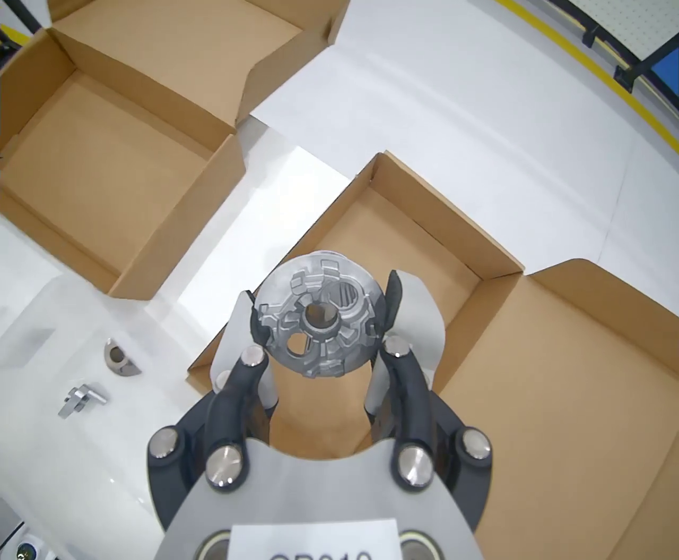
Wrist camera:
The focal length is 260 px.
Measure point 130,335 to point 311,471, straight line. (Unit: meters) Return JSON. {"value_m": 0.343}
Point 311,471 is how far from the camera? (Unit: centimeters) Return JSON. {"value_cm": 5.6}
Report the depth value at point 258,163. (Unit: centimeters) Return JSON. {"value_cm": 33.9}
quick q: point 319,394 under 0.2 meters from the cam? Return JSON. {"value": false}
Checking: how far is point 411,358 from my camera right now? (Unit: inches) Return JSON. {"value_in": 3.3}
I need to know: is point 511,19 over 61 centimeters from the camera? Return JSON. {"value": true}
